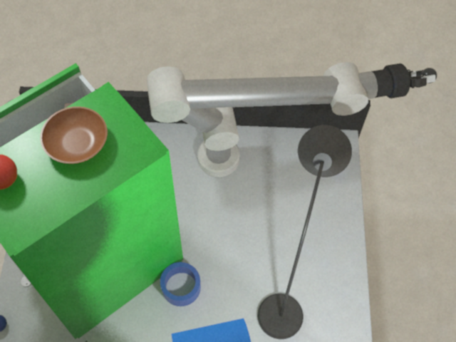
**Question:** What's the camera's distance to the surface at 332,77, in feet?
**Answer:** 5.1

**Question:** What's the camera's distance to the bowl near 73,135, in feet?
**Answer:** 3.9

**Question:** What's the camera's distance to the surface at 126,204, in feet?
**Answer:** 4.0

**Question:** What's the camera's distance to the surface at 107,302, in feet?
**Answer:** 5.0

